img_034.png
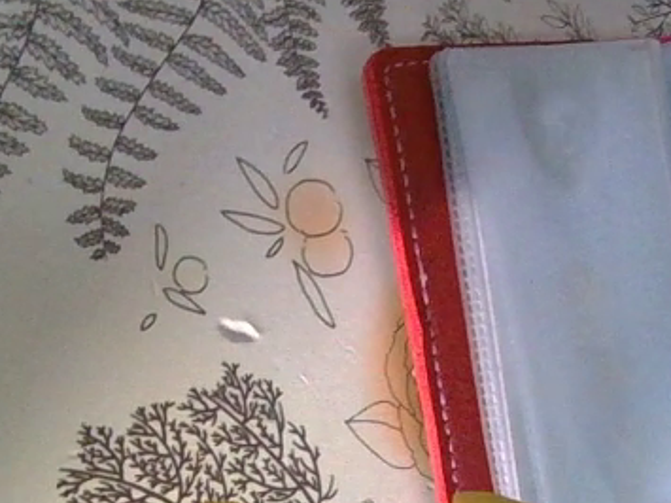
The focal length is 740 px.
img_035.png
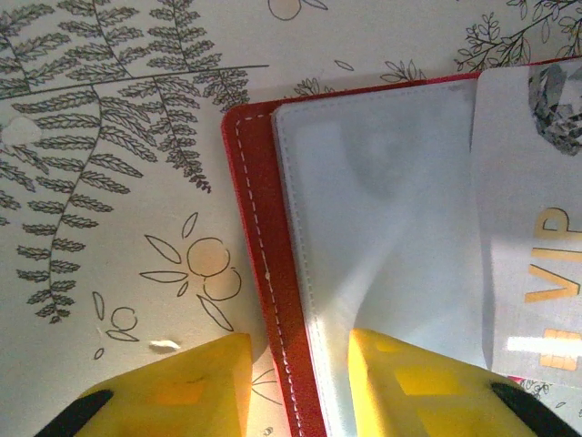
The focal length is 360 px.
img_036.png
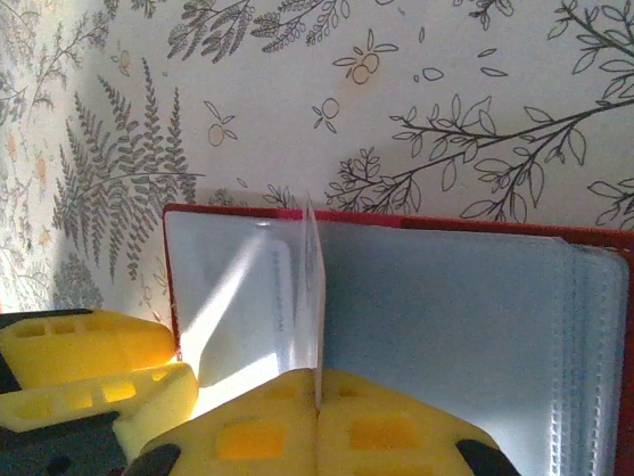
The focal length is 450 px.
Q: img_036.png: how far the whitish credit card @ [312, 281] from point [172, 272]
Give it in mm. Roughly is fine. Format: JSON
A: {"result_mm": 71}
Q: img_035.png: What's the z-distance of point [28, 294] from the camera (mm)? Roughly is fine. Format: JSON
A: {"result_mm": 78}
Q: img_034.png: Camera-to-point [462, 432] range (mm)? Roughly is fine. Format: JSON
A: {"result_mm": 126}
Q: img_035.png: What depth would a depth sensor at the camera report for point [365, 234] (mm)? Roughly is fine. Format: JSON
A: {"result_mm": 90}
